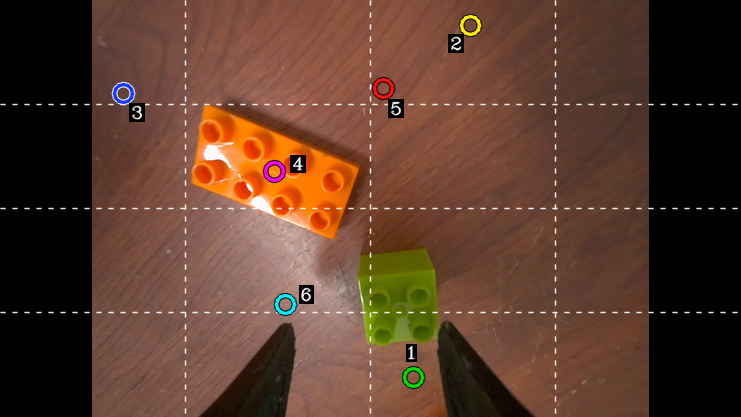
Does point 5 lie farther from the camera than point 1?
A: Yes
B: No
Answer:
B
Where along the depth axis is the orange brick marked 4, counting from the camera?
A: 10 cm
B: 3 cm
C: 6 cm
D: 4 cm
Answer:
A
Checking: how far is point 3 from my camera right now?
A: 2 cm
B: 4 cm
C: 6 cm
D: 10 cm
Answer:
D
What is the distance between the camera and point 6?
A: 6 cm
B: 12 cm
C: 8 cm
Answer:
B
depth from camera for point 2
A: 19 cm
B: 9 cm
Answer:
B
